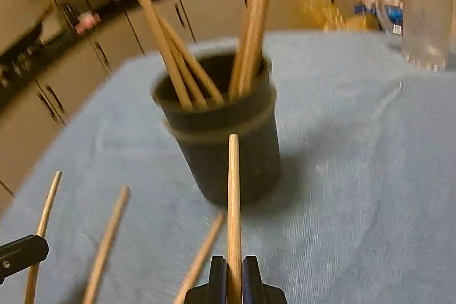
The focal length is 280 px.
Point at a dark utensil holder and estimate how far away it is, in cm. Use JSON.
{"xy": [201, 133], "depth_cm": 16.3}
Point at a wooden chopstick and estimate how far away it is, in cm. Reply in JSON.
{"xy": [89, 294], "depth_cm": 19.5}
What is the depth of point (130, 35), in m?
1.329
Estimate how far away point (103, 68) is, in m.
1.177
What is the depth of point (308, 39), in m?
0.403
